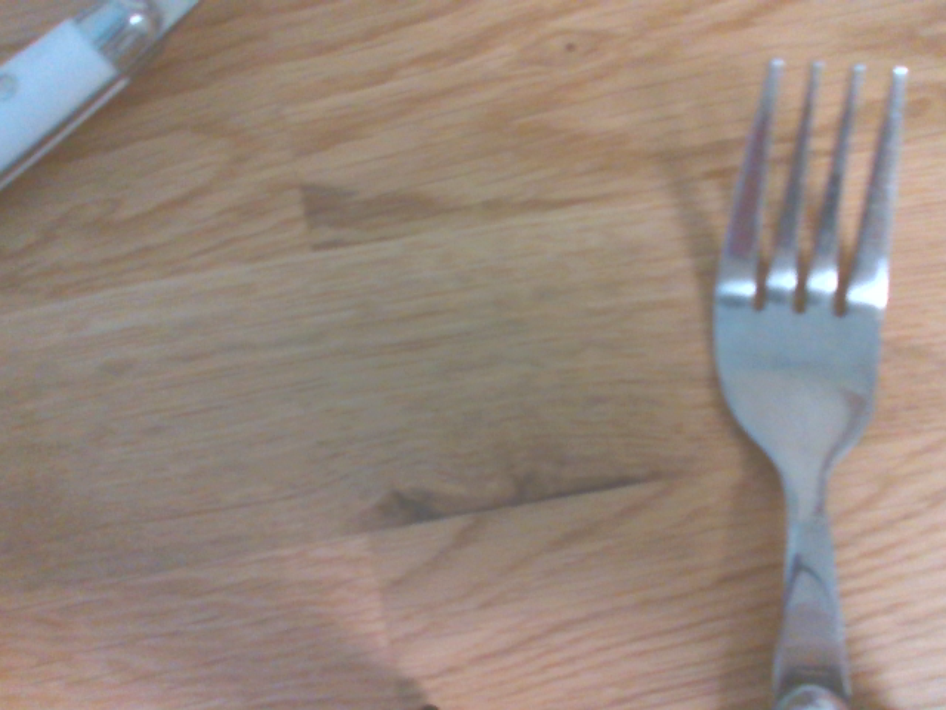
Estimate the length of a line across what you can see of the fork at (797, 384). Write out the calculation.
Real size ≈ 2.4 cm
Edges: (719, 377), (873, 391)
Apparent size = √((873 − 719)² + (391 − 377)²) = 155 px
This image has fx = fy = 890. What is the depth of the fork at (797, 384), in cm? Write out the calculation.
Distance = focal length × real size / apparent size = 890 × 2.4 / 155 = 13.8 cm
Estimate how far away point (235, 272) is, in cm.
15.8
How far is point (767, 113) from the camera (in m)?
0.158
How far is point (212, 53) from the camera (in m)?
0.164
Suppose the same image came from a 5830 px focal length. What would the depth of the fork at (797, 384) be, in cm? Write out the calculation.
Distance = focal length × real size / apparent size = 5830 × 2.4 / 155 = 90.3 cm
